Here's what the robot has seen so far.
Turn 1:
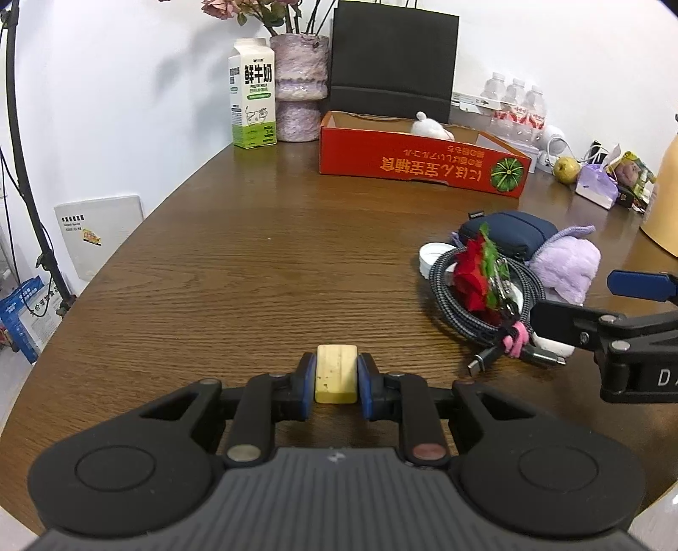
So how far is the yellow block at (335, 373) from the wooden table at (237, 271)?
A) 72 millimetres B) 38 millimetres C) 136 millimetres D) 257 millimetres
C

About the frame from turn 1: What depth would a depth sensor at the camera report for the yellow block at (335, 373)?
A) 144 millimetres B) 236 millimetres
A

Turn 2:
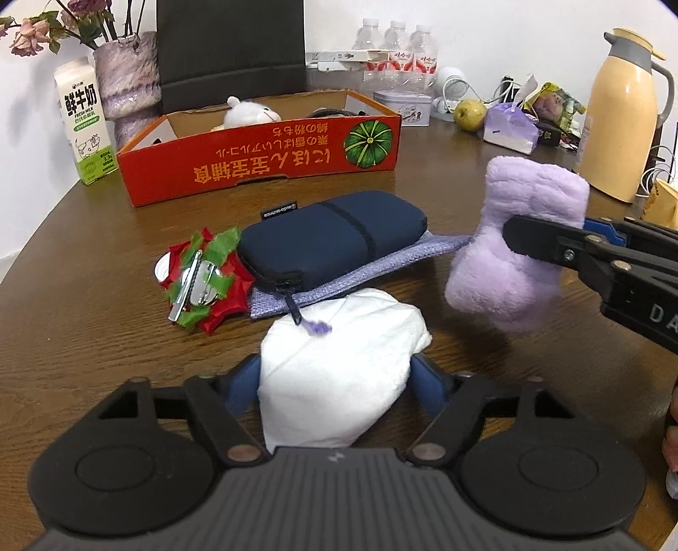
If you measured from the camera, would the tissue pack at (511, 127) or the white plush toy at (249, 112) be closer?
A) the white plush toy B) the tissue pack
A

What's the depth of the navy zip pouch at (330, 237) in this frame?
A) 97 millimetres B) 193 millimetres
B

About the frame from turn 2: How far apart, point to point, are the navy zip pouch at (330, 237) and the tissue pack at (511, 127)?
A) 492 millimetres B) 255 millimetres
A

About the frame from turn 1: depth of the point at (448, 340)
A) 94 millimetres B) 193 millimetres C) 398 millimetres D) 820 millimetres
B

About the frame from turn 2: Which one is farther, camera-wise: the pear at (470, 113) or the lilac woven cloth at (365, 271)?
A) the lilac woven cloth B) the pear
B

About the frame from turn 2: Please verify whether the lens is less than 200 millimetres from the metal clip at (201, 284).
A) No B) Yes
B

